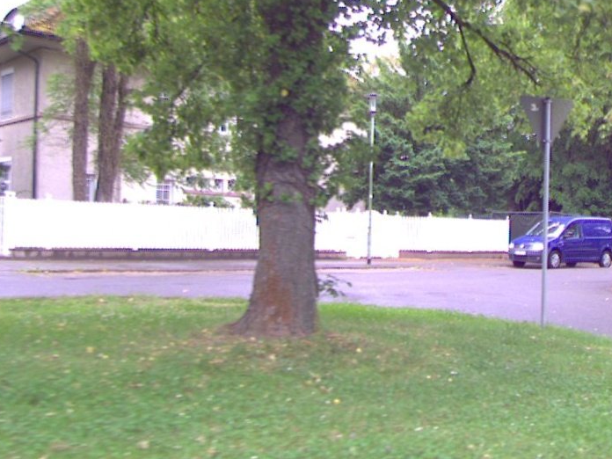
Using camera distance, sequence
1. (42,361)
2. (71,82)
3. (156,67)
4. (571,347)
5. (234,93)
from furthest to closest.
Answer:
(71,82) > (156,67) > (571,347) > (234,93) > (42,361)

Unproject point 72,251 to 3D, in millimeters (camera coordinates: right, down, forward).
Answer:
(-6078, 561, 24168)

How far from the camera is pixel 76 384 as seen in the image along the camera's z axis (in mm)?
6656

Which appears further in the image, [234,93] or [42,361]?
[234,93]

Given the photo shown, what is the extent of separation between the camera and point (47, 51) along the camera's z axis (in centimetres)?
3137

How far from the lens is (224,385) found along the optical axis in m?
7.06

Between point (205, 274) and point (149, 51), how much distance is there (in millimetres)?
6675

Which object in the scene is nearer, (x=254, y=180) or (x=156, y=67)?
(x=254, y=180)

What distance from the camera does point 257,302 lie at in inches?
344

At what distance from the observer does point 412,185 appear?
31.9 meters

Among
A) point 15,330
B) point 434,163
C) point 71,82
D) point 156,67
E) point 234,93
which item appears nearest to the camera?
point 234,93

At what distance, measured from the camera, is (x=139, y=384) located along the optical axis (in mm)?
6946

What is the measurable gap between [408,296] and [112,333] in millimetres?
7720

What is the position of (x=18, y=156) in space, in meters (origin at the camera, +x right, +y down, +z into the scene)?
(-10.06, -2.51, 32.78)

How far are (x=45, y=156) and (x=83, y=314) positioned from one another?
21934mm

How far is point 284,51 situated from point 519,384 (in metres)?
3.75

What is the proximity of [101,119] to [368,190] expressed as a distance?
449 inches

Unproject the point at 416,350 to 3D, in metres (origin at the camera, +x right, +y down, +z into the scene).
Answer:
(1.14, 1.19, 8.88)

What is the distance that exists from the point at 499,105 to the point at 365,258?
16.8 m

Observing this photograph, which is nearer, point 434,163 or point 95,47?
point 95,47

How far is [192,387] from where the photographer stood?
6976mm

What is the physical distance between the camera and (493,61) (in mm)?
12523

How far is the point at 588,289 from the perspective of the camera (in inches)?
736
